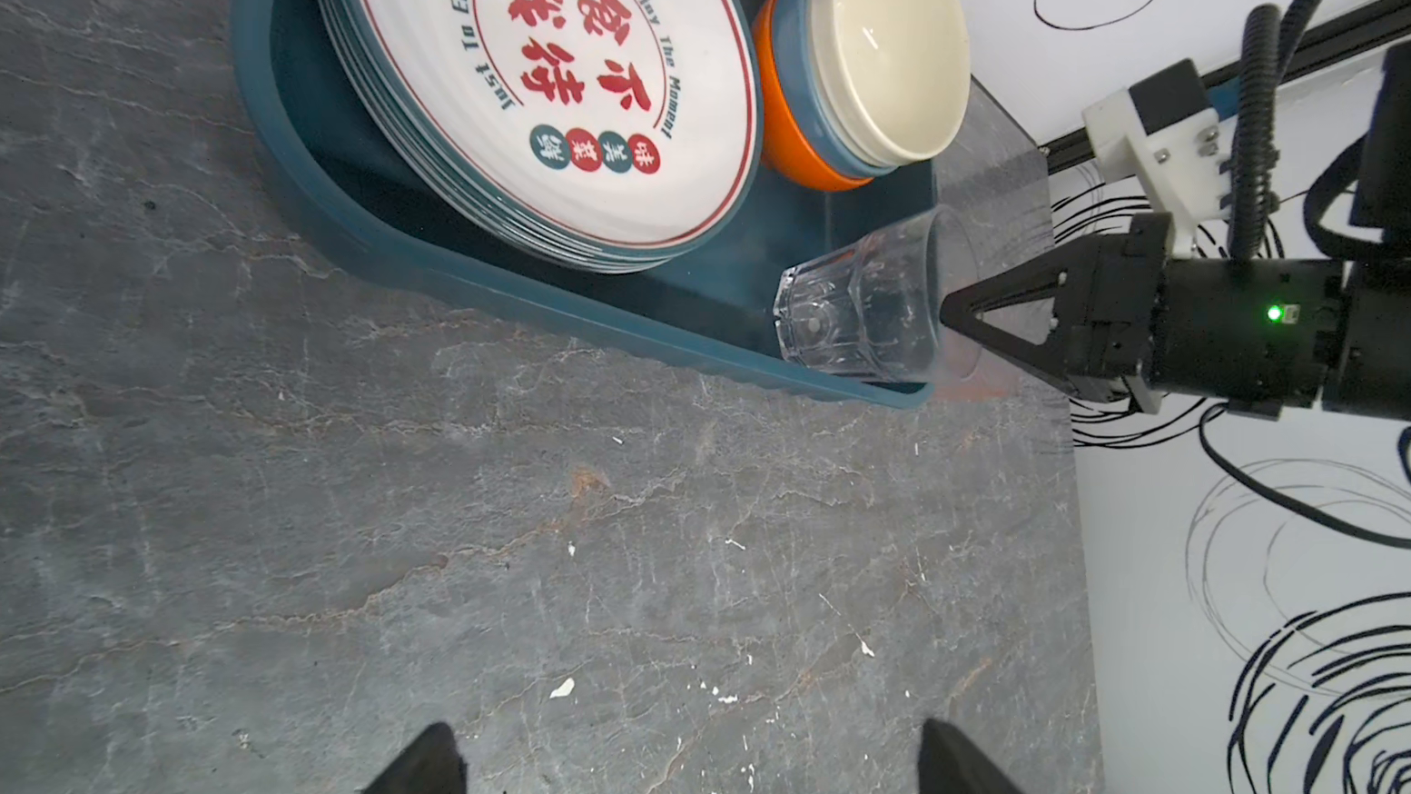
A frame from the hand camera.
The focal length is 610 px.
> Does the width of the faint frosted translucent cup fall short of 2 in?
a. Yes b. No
b. No
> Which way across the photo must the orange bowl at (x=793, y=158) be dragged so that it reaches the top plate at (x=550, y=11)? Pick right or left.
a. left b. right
a. left
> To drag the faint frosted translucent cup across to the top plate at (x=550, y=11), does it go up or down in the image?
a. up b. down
a. up
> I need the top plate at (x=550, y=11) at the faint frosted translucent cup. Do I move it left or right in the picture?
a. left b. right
b. right
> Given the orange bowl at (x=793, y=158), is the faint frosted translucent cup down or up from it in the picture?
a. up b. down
b. down
